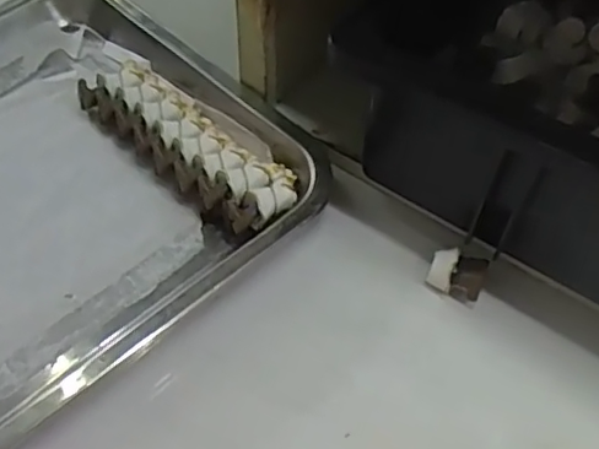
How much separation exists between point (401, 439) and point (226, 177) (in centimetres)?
15.7

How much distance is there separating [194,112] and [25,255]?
128mm

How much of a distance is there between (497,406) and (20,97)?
33.1cm

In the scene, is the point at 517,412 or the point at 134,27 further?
the point at 134,27

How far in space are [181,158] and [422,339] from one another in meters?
0.156

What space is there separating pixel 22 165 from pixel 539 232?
28.2 centimetres

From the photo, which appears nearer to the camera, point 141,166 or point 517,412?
point 517,412

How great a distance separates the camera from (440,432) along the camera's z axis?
31.5 centimetres

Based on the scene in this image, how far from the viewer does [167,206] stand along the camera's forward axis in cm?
37.7

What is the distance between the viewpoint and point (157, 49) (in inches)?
17.52

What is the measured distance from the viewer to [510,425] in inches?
12.49

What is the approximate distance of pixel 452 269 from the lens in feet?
1.155

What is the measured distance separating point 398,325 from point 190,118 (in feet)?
0.543

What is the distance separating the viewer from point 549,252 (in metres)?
0.353

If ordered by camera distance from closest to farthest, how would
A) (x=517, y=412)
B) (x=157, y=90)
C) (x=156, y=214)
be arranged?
(x=517, y=412)
(x=156, y=214)
(x=157, y=90)

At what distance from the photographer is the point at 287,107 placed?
0.424 m

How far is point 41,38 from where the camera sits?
45.3cm

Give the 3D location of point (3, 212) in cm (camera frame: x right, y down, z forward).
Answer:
(-16.5, -0.6, 37.5)

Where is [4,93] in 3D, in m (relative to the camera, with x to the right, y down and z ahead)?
(-0.187, -0.081, 0.434)

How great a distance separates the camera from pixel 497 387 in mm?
328

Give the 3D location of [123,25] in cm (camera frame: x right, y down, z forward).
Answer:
(-11.4, -12.6, 45.4)

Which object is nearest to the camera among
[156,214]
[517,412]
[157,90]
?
[517,412]

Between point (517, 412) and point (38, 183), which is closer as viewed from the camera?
point (517, 412)
